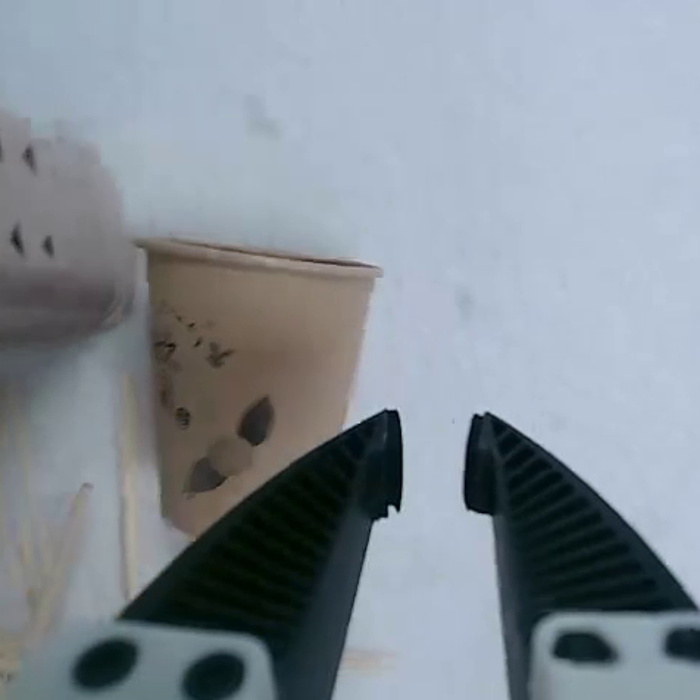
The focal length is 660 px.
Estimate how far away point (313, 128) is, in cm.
24.9
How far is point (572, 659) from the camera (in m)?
0.074
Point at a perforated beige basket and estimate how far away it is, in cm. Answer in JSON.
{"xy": [46, 250], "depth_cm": 20.1}
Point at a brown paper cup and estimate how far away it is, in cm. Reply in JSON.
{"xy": [256, 327], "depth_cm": 18.1}
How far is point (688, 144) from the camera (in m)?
0.248
